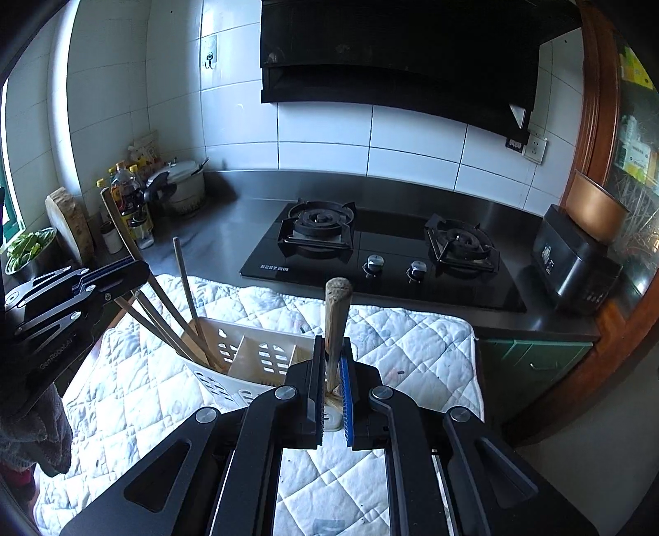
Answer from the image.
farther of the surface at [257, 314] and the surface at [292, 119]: The surface at [292, 119]
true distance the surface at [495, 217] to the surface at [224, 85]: 114.5 centimetres
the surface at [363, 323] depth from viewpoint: 45.5 centimetres
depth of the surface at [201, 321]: 27.4 centimetres
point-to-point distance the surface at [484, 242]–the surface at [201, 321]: 75.0 centimetres
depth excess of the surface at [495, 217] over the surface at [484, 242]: 14.6 centimetres
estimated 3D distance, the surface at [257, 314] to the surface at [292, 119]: 68.9 centimetres
